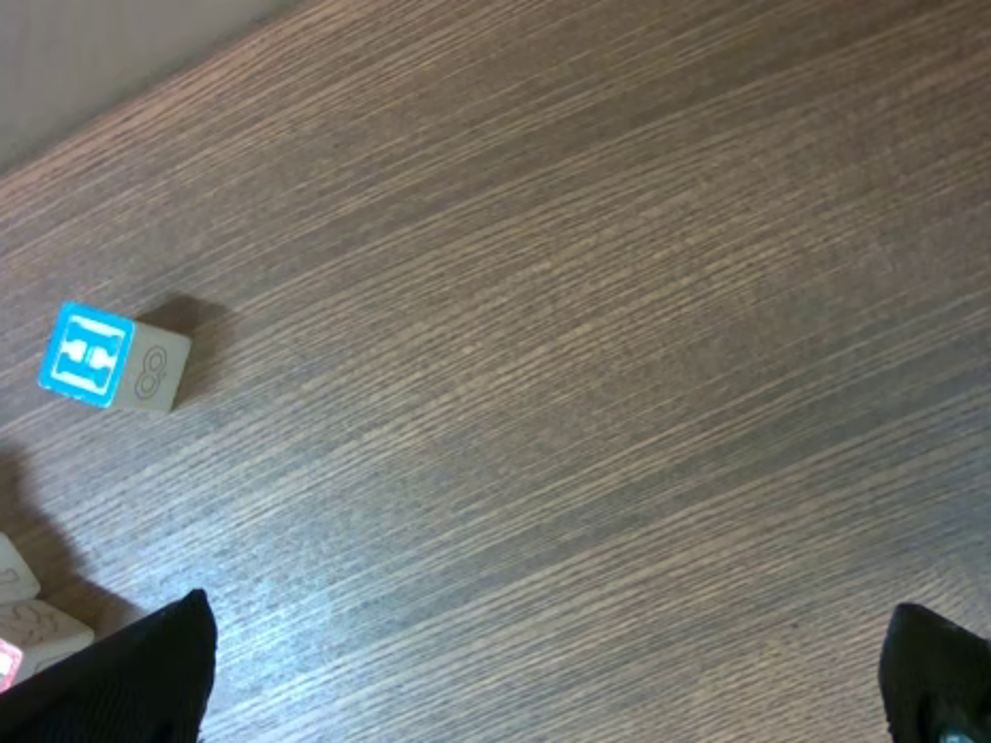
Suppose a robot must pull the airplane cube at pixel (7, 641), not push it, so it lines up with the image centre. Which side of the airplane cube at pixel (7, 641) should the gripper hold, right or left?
right
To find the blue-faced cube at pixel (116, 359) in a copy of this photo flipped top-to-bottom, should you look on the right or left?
left
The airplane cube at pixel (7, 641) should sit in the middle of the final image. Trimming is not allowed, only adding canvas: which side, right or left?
left
